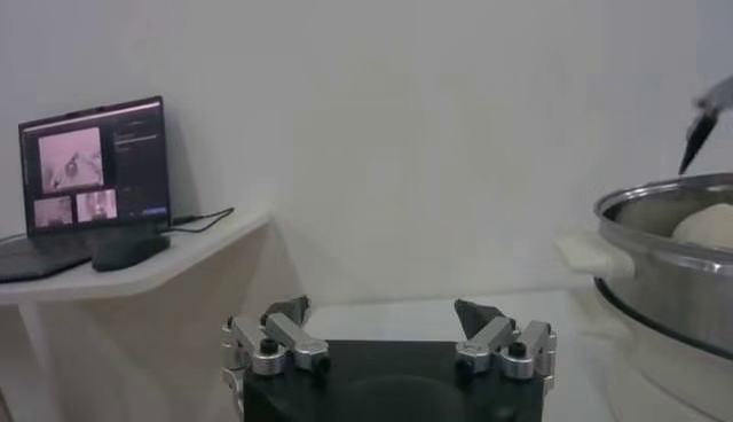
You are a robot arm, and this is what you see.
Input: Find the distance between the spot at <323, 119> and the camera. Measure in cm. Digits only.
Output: 69.4
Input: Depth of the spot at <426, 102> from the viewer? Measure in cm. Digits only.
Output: 65.7
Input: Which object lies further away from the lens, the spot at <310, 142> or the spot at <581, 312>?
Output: spot at <310, 142>
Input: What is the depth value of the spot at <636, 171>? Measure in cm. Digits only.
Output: 61.4
